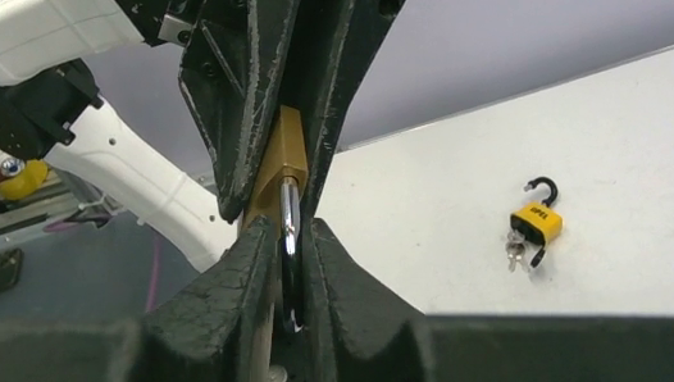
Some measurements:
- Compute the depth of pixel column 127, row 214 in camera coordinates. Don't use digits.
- eighty-five centimetres
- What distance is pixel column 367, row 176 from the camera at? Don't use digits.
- seventy-nine centimetres
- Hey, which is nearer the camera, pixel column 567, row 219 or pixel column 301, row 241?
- pixel column 301, row 241
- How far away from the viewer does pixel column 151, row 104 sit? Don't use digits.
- seventy-seven centimetres
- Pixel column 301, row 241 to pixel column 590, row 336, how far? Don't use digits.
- ten centimetres
